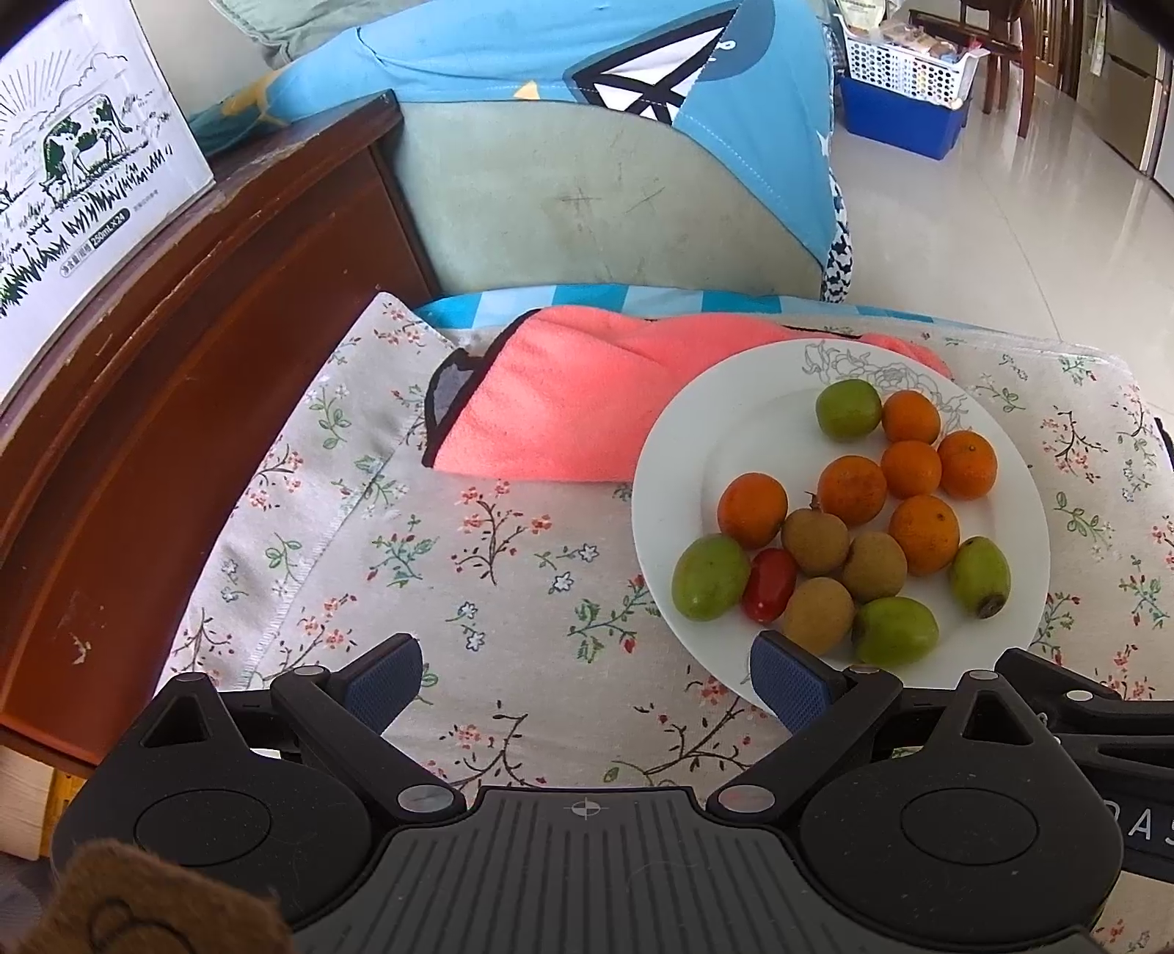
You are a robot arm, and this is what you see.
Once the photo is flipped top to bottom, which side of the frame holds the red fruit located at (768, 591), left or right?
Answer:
right
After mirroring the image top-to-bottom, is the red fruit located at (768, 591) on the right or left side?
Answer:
right
